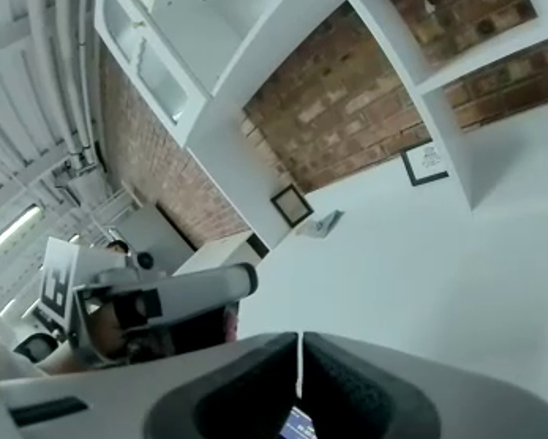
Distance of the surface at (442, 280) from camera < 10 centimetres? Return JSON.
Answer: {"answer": false}
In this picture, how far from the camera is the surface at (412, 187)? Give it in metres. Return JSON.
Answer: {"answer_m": 0.600}
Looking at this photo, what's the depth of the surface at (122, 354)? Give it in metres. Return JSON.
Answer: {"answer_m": 0.163}
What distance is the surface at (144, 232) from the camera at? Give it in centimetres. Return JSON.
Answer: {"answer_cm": 256.8}
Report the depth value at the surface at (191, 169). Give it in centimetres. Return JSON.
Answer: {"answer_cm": 166.3}
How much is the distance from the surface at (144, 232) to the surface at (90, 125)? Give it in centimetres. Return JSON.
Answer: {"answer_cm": 129.2}
